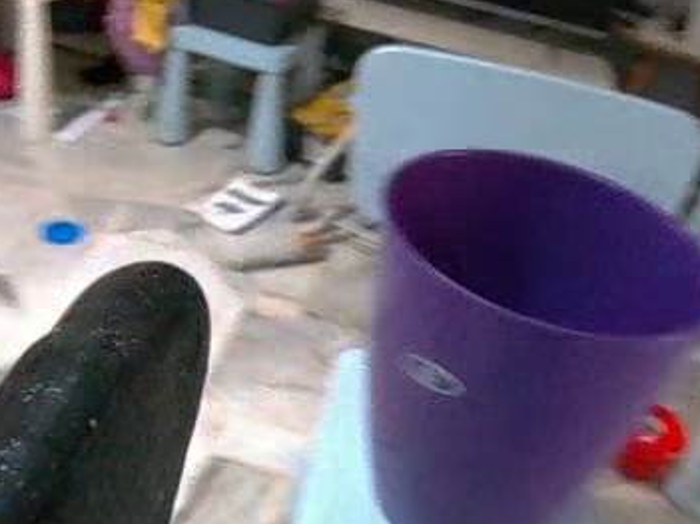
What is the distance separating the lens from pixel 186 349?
0.318 feet

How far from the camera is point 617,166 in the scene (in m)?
0.841

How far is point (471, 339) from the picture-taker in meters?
0.543

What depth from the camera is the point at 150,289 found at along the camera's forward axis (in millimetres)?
95

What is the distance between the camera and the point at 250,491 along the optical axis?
1.120 meters

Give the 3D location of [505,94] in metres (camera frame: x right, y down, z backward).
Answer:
(0.161, -0.174, -0.831)

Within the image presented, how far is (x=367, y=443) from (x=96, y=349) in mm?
698

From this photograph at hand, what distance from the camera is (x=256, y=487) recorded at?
112.8 centimetres

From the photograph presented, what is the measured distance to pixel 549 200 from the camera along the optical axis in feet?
2.556

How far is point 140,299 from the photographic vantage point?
0.091 metres

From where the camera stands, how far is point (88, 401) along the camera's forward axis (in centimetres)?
6.7

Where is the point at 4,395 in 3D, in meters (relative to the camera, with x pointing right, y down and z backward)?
(-0.031, 0.012, -0.075)

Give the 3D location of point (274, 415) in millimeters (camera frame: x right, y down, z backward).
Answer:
(-115, 233, -1247)

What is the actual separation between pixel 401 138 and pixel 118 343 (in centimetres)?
79.3
